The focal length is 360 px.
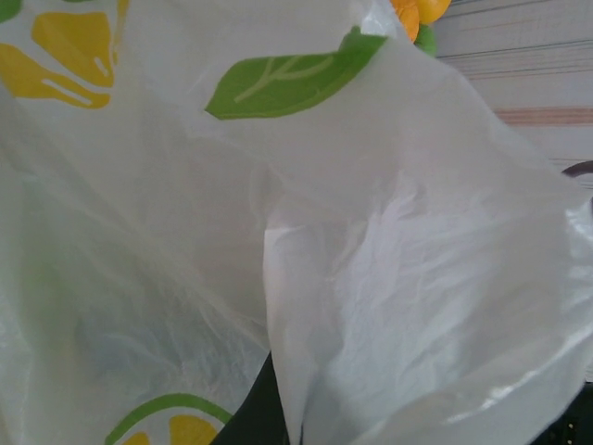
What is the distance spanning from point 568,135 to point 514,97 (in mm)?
110

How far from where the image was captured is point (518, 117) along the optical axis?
0.648 metres

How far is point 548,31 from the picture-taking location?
0.605 metres

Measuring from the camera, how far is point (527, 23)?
620 mm

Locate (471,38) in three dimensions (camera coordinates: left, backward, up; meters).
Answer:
(-0.336, -0.672, 0.342)

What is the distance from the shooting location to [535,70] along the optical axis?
0.624 metres

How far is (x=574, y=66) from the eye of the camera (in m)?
0.594

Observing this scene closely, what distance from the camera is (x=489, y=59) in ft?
2.168

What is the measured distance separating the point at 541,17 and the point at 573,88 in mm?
133

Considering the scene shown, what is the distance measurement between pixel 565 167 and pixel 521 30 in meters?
0.252

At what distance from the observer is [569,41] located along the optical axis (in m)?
0.593

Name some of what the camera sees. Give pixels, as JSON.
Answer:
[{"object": "film", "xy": [389, 278]}]

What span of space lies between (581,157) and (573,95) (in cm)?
10.4

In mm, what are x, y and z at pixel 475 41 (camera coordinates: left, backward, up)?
(-343, -669, 335)

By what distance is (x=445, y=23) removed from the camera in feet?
2.276
